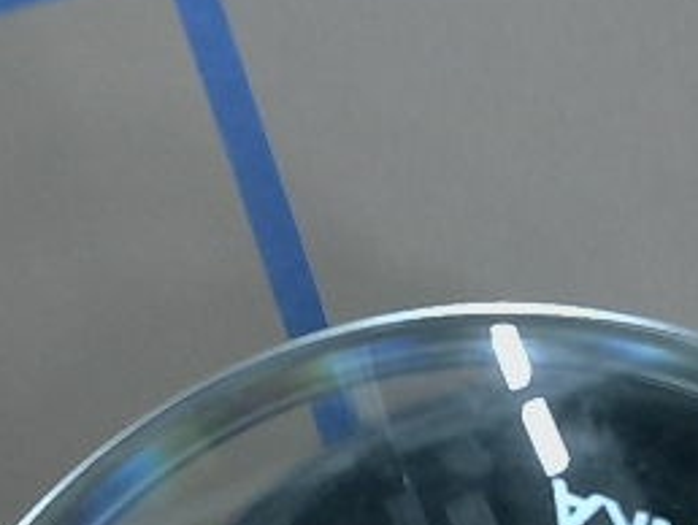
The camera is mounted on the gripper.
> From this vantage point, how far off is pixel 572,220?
30.2cm.
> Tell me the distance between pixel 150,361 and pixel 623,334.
12.6cm.
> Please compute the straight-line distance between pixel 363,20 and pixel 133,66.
5.4cm.
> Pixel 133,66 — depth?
29.9cm.
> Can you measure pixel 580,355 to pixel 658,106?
11.3cm.
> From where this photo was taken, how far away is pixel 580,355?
21.2cm.
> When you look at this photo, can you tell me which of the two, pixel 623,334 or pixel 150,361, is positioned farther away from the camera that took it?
Pixel 150,361.
